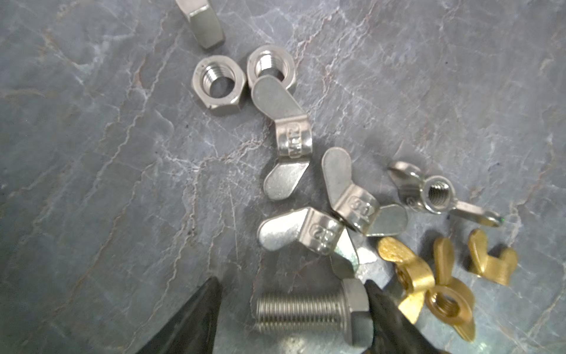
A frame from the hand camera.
[request] Please report the distance between the fingertips and the wing nuts seen at (319, 235). Use inches. Tell me briefly.
[reply] approx 1.2 inches
[request] Measure how far the silver bolt seen at (306, 310) is from the gripper's fingertips. Use inches. Tell me briefly.
[reply] Something like 0.5 inches.
